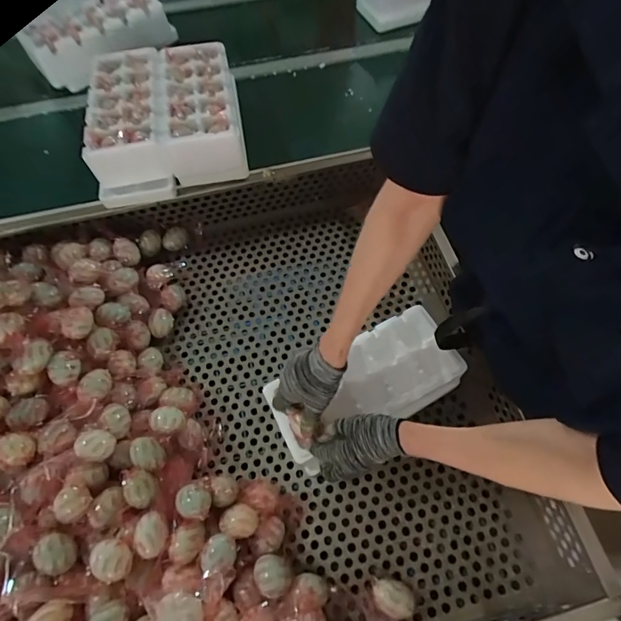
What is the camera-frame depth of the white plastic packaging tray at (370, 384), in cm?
61.4
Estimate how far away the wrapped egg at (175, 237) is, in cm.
85.3
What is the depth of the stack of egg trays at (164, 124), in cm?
76.0
